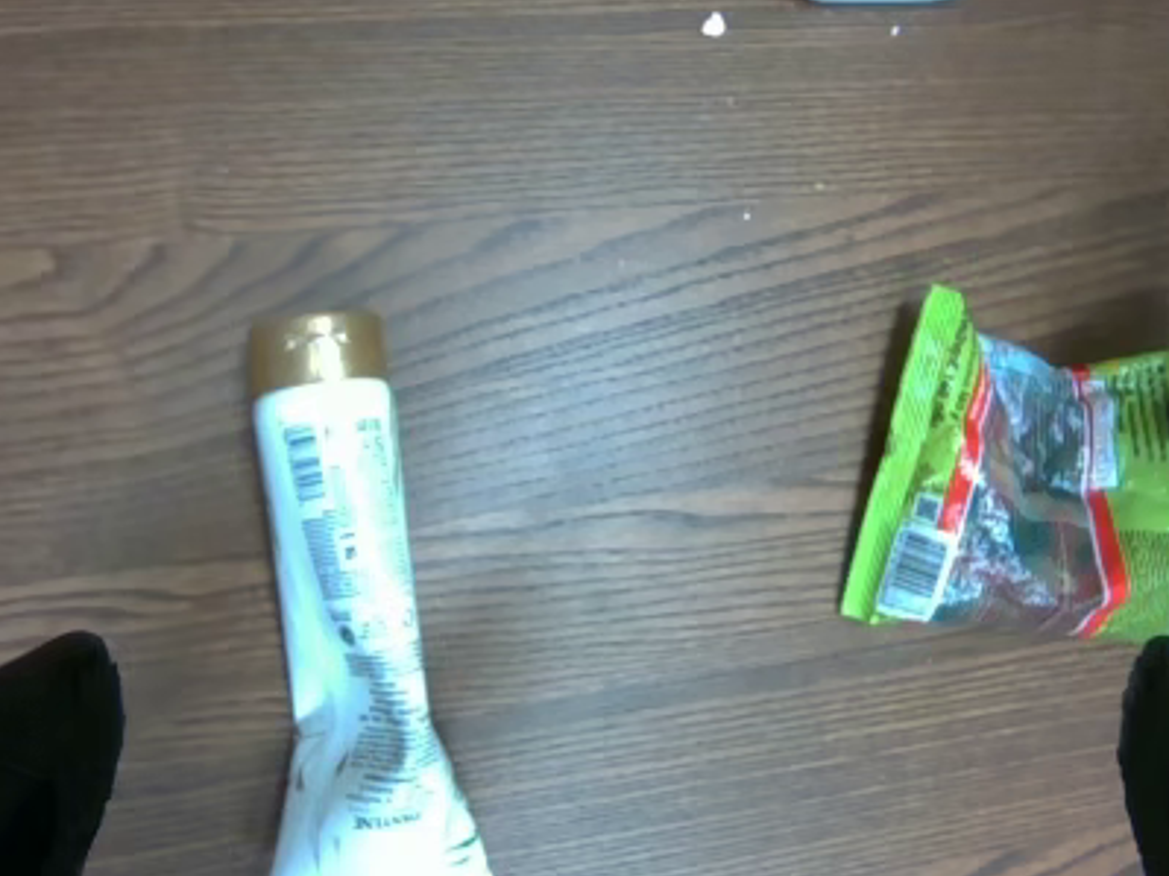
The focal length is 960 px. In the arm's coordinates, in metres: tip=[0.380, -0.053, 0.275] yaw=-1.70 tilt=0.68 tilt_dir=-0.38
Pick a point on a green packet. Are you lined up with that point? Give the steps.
Green packet: pixel (1062, 522)
Spot straight below the gripper: (455, 578)
Gap right in the picture ≈ 0.248 m
Gap up in the picture ≈ 0.025 m
Picture right, in the arm's axes = (cos(yaw), sin(yaw)) = (cos(-1.70), sin(-1.70)) = (-0.129, -0.992)
Picture up, in the arm's axes = (-sin(yaw), cos(yaw)) = (0.992, -0.129)
Move = gap right × picture right + gap up × picture up = 0.248 × (-0.129, -0.992) + 0.025 × (0.992, -0.129) = (-0.007, -0.249) m
Goal = tip + move = (0.380, -0.053) + (-0.007, -0.249) = (0.373, -0.302) m
Length of the move = √((-0.007)² + (-0.249)²) = 0.249 m
Lined up (within 0.02 m)? 0.249 ≥ 0.02, so no
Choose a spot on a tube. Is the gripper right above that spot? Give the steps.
Tube: pixel (379, 818)
Spot straight below the gripper: (455, 578)
Gap right in the picture ≈ -0.024 m
Gap up in the picture ≈ -0.074 m
Picture right, in the arm's axes = (cos(yaw), sin(yaw)) = (cos(-1.70), sin(-1.70)) = (-0.129, -0.992)
Picture up, in the arm's axes = (-sin(yaw), cos(yaw)) = (0.992, -0.129)
Move = gap right × picture right + gap up × picture up = -0.024 × (-0.129, -0.992) + (-0.074) × (0.992, -0.129) = (-0.070, 0.033) m
Goal = tip + move = (0.380, -0.053) + (-0.070, 0.033) = (0.310, -0.020) m
Length of the move = √((-0.070)² + 0.033²) = 0.077 m
Lined up (within 0.02 m)? 0.077 ≥ 0.02, so no
